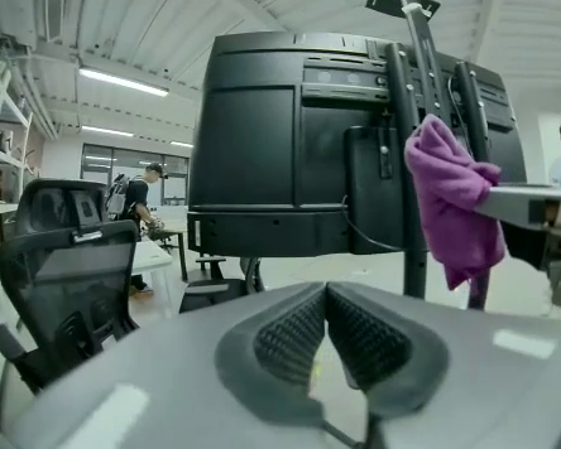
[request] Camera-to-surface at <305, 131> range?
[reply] About 0.431 m.
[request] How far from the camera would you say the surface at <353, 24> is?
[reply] About 1.171 m.
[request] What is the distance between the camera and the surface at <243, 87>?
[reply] About 0.440 m.
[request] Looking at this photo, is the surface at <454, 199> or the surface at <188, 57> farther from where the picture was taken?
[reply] The surface at <188, 57>.
